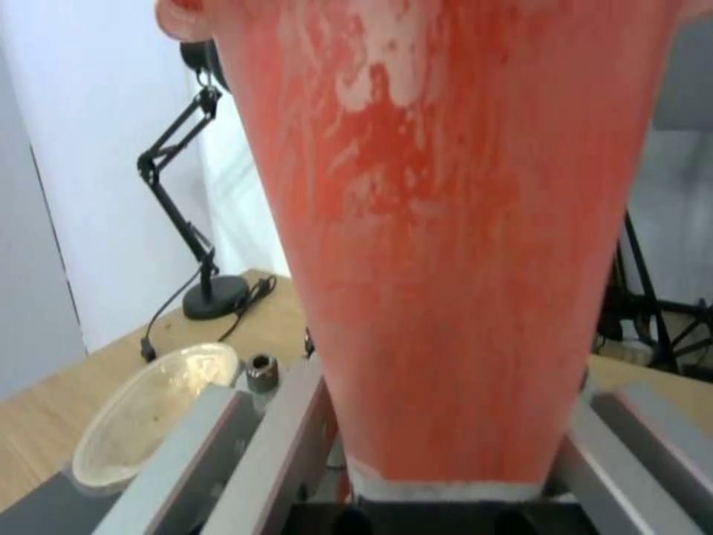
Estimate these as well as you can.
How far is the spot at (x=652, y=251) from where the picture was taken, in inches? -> It's about 88.0 in away.
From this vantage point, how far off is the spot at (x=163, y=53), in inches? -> The depth is 36.2 in.
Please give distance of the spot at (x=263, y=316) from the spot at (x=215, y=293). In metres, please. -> It's about 0.142 m.
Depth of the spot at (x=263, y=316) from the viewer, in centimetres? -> The spot at (x=263, y=316) sits about 75.3 cm away.
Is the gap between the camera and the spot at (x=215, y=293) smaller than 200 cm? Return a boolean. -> true
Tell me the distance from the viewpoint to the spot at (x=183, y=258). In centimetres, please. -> Roughly 107.5 cm.
